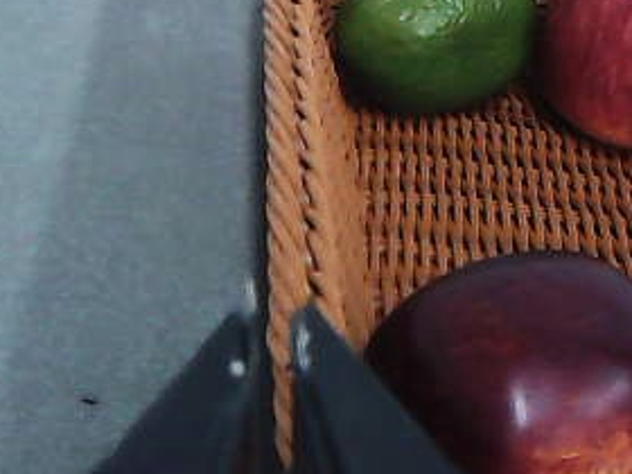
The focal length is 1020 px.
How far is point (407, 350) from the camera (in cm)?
20.9
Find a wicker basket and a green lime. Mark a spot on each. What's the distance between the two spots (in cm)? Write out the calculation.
Wicker basket: pixel (382, 202), depth ~ 32.2 cm
Green lime: pixel (439, 21), depth ~ 33.6 cm
Difference across the image ~ 6.1 cm
Depth difference = 33.6 - 32.2 = 1.4 cm
Distance = sqrt(difference across the image**2 + depth difference**2) = sqrt(6.1**2 + 1.4**2) = 6.3 cm
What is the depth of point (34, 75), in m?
0.375
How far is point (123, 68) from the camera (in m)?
0.388
